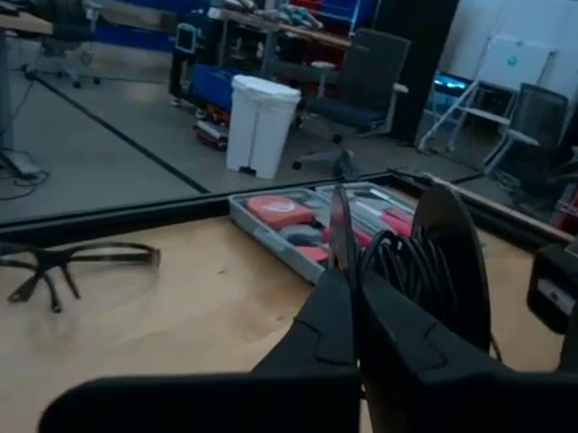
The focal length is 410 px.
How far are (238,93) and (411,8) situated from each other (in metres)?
1.876

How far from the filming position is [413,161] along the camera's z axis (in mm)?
3640

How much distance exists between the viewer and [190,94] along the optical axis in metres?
3.599

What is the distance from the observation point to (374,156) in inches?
138.81

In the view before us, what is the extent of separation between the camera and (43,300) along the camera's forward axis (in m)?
0.279

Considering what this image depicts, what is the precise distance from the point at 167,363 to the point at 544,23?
15.260 feet

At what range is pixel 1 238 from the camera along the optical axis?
30.5cm

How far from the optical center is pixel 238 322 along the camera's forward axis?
299 millimetres

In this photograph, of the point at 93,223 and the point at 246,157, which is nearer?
the point at 93,223

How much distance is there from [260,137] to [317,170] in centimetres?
60.9

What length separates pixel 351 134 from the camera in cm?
385.5

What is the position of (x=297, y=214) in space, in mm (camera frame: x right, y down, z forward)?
(9, -2, 428)

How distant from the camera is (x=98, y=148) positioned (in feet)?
8.826

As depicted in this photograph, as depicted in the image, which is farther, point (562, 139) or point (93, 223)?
point (562, 139)

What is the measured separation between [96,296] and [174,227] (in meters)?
0.122

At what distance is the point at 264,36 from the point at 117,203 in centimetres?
230.7

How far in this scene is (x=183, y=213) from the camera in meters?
0.415

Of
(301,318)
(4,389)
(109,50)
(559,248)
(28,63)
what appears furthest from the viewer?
(109,50)

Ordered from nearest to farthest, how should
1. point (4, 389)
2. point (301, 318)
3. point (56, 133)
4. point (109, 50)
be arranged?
1. point (301, 318)
2. point (4, 389)
3. point (56, 133)
4. point (109, 50)

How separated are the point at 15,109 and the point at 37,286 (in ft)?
10.943

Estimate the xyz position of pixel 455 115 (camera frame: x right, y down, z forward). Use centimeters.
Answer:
(188.2, -113.6, 449.1)

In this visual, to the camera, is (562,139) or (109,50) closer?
(562,139)

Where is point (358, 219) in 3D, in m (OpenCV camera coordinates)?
(0.079, 0.004, 0.465)
